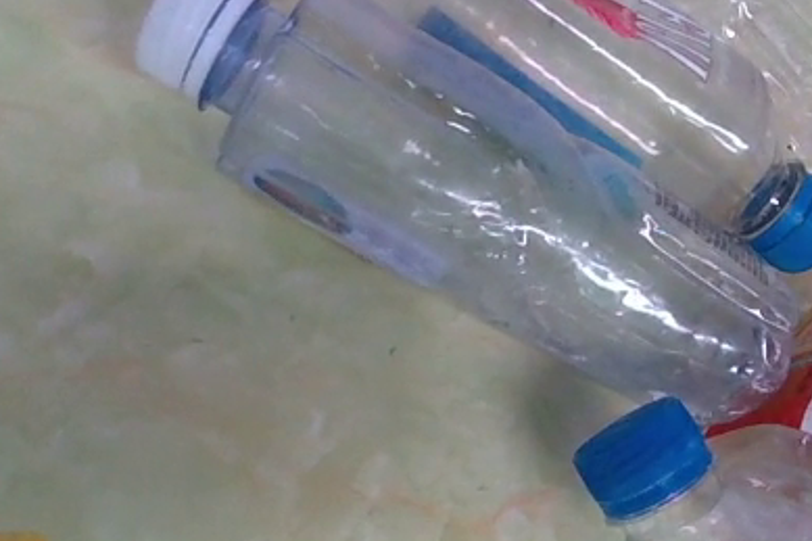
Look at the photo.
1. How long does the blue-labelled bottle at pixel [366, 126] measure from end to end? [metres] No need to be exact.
0.18 m
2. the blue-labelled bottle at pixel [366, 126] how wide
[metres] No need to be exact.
0.05 m
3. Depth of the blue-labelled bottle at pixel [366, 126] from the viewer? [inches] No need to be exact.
7 in
